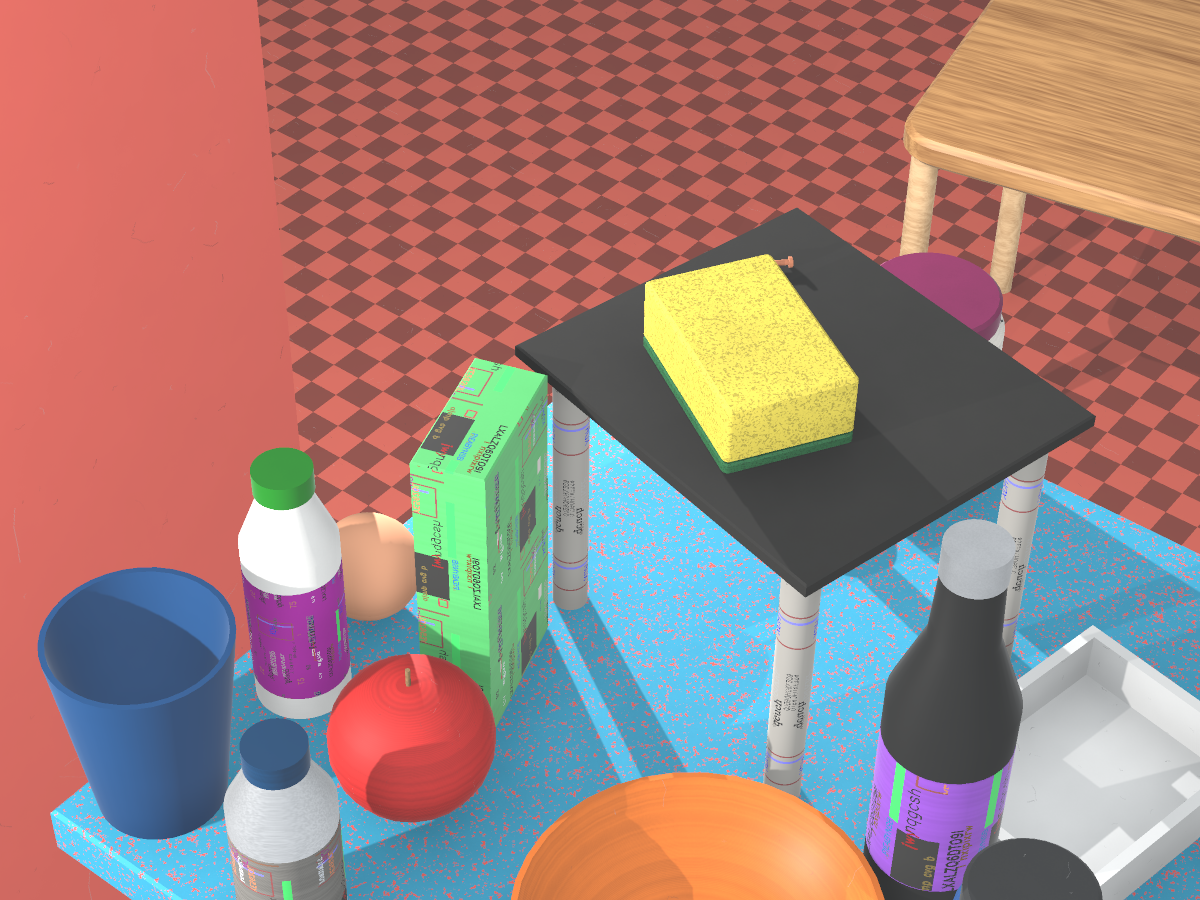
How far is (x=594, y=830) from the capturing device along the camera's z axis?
3.712 ft

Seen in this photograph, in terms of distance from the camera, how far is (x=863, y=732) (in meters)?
1.219

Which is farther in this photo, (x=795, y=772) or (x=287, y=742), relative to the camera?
(x=795, y=772)

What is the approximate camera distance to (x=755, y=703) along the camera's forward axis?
4.046 ft

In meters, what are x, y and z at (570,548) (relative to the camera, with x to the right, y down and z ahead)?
(-0.015, 0.051, 1.250)

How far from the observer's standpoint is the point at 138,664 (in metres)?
1.176

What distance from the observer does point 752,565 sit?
4.290 feet

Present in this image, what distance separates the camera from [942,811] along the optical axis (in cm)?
105.8

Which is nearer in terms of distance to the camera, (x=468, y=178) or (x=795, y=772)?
(x=795, y=772)

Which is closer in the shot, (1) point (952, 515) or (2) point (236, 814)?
(2) point (236, 814)

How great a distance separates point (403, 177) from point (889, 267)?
72.97 inches

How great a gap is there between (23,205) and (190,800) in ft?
1.658

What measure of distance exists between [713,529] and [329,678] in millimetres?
241

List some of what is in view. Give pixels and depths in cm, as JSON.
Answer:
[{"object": "bottle", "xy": [293, 589], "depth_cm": 116.0}, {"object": "ball", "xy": [376, 565], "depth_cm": 123.6}]

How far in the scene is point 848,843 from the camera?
1.113m

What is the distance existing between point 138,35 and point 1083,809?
2.514ft

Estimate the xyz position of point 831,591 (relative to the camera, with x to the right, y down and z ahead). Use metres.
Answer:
(0.124, 0.076, 1.294)

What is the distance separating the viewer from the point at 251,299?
173.6cm
